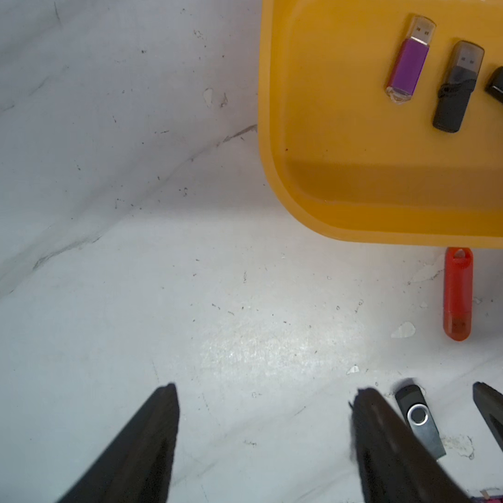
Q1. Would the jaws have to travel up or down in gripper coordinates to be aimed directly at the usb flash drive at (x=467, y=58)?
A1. In the gripper frame, pointing straight at the usb flash drive at (x=467, y=58) requires the gripper to move up.

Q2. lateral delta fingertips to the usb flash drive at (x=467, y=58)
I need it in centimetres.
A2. To be in line with the usb flash drive at (x=467, y=58), the fingertips should slide 12.9 centimetres to the right.

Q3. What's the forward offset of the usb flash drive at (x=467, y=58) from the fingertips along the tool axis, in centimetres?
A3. The forward offset of the usb flash drive at (x=467, y=58) from the gripper's fingertips along the tool axis is 16.7 centimetres.

